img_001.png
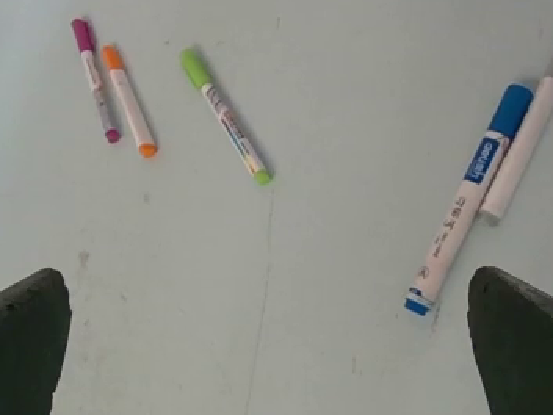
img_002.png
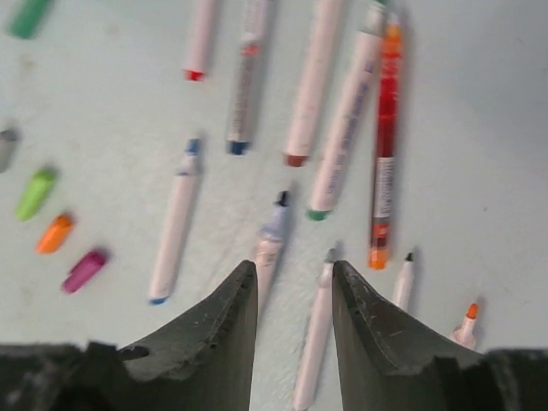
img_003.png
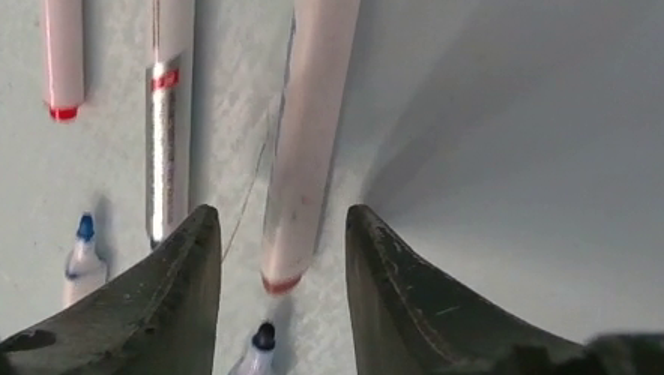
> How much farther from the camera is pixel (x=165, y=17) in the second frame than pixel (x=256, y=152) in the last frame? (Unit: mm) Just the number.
84
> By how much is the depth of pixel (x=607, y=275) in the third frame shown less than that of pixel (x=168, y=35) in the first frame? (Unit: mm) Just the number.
415
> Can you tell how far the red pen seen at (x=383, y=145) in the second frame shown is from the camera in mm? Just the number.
205
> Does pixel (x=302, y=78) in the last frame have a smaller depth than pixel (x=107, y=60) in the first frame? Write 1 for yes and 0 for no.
1
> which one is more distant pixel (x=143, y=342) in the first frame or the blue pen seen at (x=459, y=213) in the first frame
pixel (x=143, y=342) in the first frame
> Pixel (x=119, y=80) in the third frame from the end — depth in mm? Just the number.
557
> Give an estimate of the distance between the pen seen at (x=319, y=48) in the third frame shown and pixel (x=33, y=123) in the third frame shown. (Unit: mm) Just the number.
92
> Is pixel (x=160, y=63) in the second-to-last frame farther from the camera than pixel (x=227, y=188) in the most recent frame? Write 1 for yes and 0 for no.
1
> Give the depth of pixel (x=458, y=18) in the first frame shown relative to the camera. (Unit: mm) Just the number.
433
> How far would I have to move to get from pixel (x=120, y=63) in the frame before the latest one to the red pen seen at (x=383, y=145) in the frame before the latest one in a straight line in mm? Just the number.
155
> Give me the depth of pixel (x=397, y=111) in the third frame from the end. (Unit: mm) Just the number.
435
